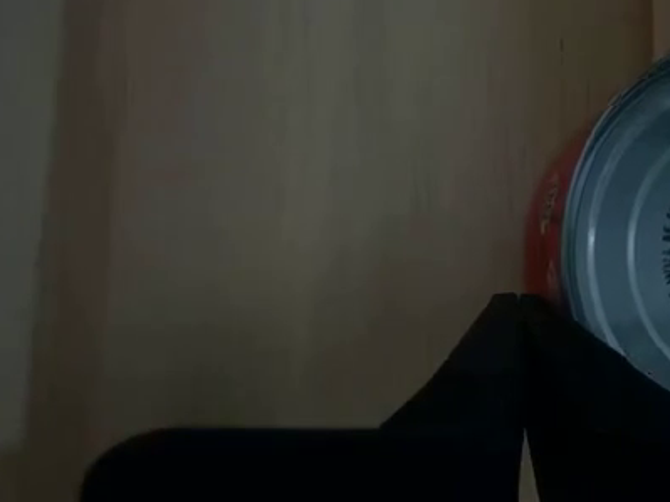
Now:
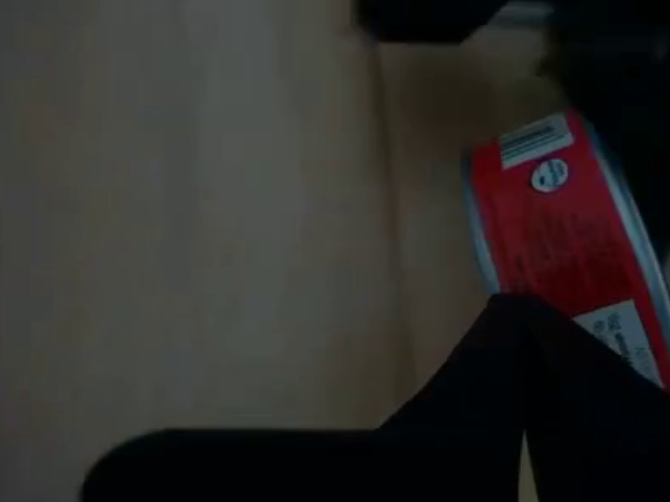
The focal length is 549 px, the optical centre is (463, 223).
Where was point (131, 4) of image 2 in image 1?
out of view
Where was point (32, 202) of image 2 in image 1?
[257, 36]
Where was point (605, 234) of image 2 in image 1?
moved
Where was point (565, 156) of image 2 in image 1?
moved
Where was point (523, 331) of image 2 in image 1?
on the gripper
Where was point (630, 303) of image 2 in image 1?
moved
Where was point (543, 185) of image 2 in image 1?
moved
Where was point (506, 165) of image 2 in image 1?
moved
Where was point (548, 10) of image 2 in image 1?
moved
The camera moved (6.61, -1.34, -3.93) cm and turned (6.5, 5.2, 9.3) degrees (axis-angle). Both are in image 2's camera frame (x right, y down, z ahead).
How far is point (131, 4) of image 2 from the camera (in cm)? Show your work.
Same point in image 1: out of view, so can't triangulate
Estimated depth ≈ 18.3 cm
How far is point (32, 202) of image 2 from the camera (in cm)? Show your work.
Same point in image 1: (257, 36)
Lens distortion: too large to triangulate
Estimated depth ≈ 16.3 cm
